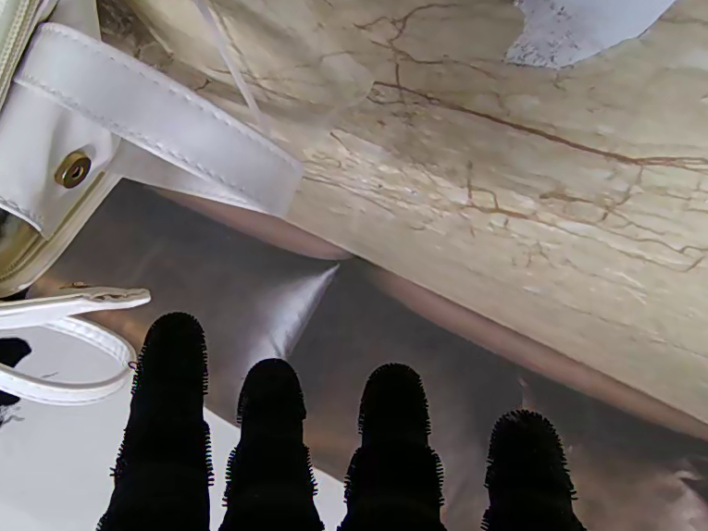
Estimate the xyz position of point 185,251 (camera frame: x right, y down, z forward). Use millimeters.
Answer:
(-191, -16, 551)

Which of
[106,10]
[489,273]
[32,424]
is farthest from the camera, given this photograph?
[32,424]

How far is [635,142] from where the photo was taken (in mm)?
153

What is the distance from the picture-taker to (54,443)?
491mm

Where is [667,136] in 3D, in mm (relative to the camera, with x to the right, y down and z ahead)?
(80, -33, 146)

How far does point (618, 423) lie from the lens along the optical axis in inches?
20.40

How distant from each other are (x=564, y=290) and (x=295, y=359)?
28.6cm

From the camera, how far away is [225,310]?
0.536 m

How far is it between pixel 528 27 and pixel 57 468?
0.568m

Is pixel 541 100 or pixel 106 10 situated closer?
pixel 541 100

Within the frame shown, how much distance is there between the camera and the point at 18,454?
1.593ft

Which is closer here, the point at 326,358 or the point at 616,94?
the point at 616,94

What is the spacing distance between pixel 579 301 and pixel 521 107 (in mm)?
202

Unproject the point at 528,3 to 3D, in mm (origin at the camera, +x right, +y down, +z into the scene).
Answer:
(38, -58, 122)

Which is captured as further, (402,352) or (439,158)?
(402,352)

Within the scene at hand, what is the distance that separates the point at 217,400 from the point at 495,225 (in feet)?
1.170

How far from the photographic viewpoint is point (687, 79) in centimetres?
12.4

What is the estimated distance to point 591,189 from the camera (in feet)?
0.625

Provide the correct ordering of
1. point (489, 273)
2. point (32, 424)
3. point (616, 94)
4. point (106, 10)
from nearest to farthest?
point (616, 94)
point (106, 10)
point (489, 273)
point (32, 424)

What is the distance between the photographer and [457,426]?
20.20 inches

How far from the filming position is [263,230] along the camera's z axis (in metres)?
0.561

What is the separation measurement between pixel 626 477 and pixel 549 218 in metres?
0.390

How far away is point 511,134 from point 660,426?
457mm
